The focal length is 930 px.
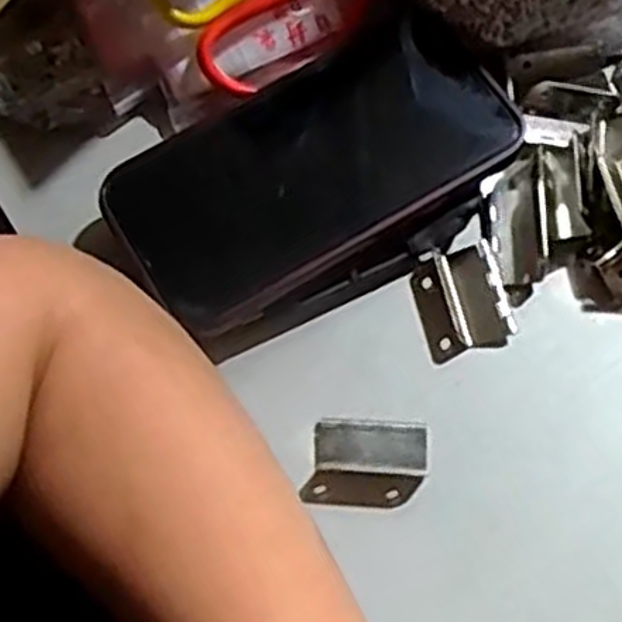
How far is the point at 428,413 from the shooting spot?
357 mm

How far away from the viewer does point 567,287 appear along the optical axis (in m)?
0.374

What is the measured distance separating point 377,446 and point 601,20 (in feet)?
0.698

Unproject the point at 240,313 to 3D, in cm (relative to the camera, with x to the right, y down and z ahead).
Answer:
(-2.6, 0.1, 35.0)

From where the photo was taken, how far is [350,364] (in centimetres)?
36.6

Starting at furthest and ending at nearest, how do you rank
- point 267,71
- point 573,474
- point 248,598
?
1. point 267,71
2. point 573,474
3. point 248,598

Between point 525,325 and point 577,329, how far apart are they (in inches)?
0.81

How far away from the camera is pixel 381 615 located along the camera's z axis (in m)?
0.336

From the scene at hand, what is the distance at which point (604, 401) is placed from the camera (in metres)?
0.360

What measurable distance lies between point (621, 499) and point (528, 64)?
18.8cm

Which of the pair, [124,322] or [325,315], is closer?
[124,322]

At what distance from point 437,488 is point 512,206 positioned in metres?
0.121

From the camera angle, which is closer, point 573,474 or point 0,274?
point 0,274

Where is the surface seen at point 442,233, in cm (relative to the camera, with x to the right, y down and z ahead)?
(5.3, -3.2, 37.6)

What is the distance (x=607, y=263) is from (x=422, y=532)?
12.9 centimetres

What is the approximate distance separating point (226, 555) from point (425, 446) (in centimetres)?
10.2

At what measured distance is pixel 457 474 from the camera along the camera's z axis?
0.350 m

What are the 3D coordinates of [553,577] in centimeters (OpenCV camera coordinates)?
(8.6, 9.5, 33.8)

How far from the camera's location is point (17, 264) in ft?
0.973

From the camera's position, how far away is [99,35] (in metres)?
0.393

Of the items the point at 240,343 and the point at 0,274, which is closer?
the point at 0,274

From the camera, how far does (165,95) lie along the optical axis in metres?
0.402

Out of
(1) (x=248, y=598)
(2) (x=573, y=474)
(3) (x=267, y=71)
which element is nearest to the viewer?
(1) (x=248, y=598)
